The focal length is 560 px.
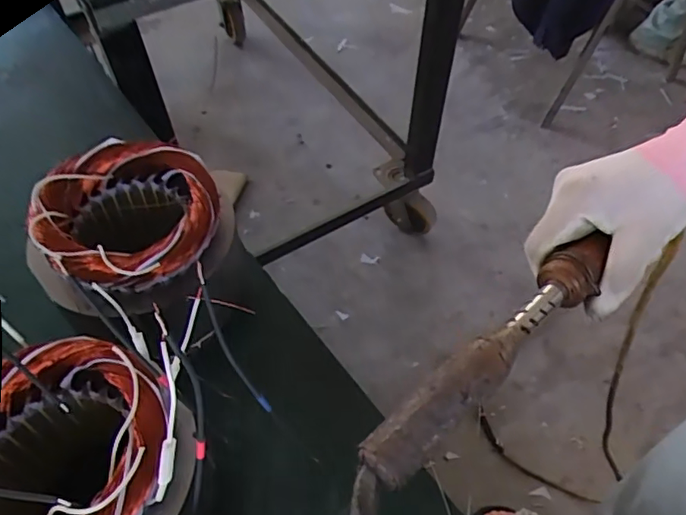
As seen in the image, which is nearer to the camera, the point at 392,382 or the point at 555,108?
the point at 392,382

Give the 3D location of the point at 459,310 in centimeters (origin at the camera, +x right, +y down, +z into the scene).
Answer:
(28.3, 12.8, 135.8)

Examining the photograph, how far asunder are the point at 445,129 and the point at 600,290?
1210mm

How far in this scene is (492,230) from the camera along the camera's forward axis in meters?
1.475

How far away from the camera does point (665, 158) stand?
0.339 m

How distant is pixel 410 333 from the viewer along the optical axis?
129.8cm

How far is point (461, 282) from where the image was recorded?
4.543ft

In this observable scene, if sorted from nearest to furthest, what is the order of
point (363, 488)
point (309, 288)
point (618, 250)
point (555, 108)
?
point (363, 488) → point (618, 250) → point (309, 288) → point (555, 108)

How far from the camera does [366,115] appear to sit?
129.6 centimetres

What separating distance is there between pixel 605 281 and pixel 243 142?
1287mm

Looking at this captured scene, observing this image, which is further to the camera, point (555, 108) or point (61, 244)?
point (555, 108)

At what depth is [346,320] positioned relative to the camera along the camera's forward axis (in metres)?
1.278

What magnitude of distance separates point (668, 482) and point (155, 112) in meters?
0.730

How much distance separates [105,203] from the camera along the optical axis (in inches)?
17.44

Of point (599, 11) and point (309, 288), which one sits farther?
point (599, 11)

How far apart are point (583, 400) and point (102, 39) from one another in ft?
3.590

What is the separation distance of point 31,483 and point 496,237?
1267mm

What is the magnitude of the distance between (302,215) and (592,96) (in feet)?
3.362

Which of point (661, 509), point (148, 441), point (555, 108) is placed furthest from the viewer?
point (555, 108)

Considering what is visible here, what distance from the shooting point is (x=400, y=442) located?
0.259 meters

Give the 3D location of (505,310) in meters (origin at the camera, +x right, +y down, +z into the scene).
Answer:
(0.396, 0.128, 1.356)

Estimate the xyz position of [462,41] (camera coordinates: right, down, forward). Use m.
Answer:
(0.383, -0.692, 1.790)

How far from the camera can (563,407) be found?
117.0 cm
